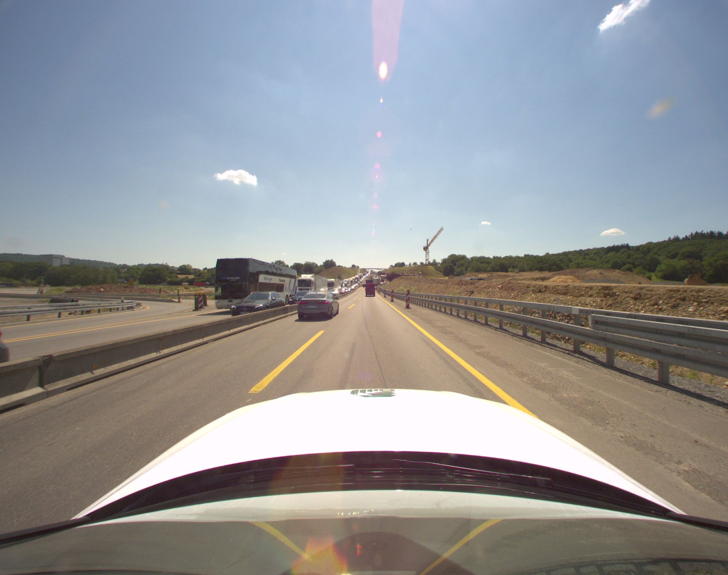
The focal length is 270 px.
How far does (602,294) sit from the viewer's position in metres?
15.1

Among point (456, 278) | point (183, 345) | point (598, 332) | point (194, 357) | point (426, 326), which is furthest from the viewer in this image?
point (456, 278)

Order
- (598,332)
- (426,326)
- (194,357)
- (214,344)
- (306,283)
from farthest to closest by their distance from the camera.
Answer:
(306,283) > (426,326) > (214,344) > (194,357) > (598,332)

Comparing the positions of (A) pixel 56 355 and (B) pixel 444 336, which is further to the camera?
(B) pixel 444 336

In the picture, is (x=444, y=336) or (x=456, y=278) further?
(x=456, y=278)

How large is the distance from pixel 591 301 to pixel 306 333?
1524cm

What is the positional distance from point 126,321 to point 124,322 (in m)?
0.67

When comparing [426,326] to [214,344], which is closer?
[214,344]

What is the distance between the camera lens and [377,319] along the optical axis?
44.8ft

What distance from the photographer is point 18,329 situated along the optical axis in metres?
4.41

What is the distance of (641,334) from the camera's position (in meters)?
4.73

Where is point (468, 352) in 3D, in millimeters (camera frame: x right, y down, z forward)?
(2382, 1586, 6538)

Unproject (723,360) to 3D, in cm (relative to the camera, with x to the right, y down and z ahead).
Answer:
(471, 97, 362)

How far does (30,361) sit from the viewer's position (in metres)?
3.77

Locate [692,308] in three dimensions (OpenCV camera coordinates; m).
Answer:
(12.28, 0.86, 10.33)

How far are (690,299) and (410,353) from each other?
12431mm

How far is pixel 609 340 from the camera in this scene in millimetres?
5470

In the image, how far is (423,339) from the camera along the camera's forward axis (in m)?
8.39

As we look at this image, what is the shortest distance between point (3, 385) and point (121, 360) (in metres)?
1.70

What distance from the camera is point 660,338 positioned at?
4418 millimetres

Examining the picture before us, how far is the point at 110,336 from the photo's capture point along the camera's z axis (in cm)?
953

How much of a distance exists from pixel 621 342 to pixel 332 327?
28.5 ft

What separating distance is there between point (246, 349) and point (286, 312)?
8.75 meters
